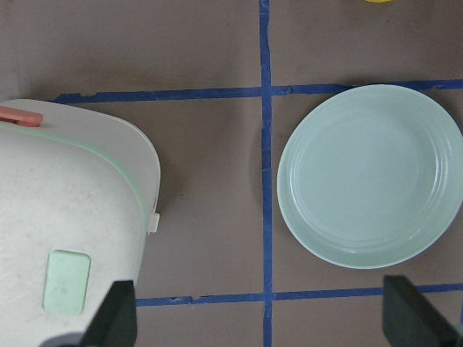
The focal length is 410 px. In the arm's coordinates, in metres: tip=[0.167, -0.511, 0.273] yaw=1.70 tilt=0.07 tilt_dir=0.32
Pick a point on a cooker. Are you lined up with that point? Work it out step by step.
Cooker: at (31, 200)
Going straight down, the gripper lands at: (234, 152)
Offset right in the image ≈ -0.130 m
Offset up in the image ≈ 0.010 m (measured in the arm's xy plane; from this camera angle, the point appears below the landing spot)
Image right, in the arm's axes = (cos(yaw), sin(yaw)) = (cos(1.70), sin(1.70)) = (-0.129, 0.992)
Image up, in the arm's axes = (-sin(yaw), cos(yaw)) = (-0.992, -0.129)
Move = offset right · image right + offset up · image up = -0.130 · (-0.129, 0.992) + 0.010 · (-0.992, -0.129) = (0.007, -0.130) m
Target = tip + move = (0.167, -0.511) + (0.007, -0.130) = (0.174, -0.641) m
Length of the move = √(0.007² + (-0.130)²) = 0.130 m
Lined up (within 0.02 m)? 0.130 ≥ 0.02, so no
